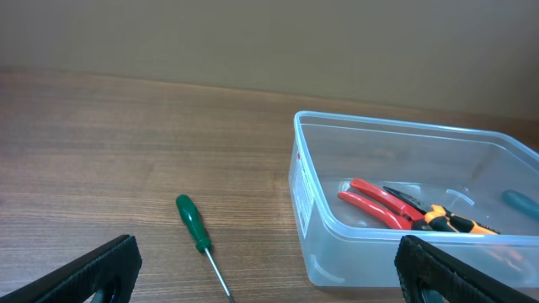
Q1. To put the container at <453, 165> dead centre, is aiming the camera a bit more to the right the correct fix?
A1. Yes

Q2. Is the pixel column number of the container at <453, 165> higher than that of the image's centre column?
A2. Yes

